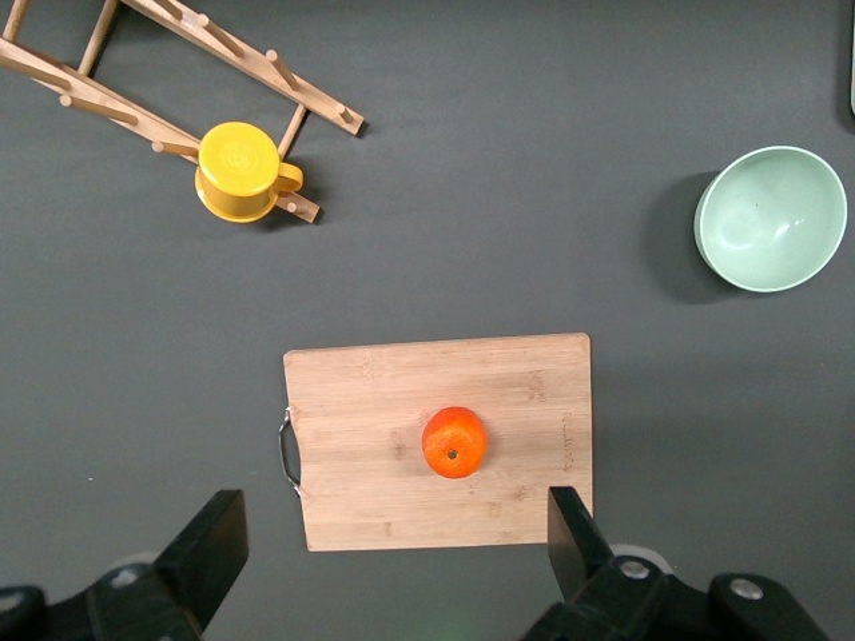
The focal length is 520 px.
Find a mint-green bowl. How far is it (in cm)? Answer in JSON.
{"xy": [770, 217], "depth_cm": 52.1}
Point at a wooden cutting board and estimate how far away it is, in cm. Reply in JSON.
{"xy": [361, 401], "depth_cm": 57.4}
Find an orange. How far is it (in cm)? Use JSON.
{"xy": [456, 434], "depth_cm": 51.8}
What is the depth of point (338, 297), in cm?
56.8
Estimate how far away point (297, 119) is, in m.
0.53
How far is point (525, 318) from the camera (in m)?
0.56
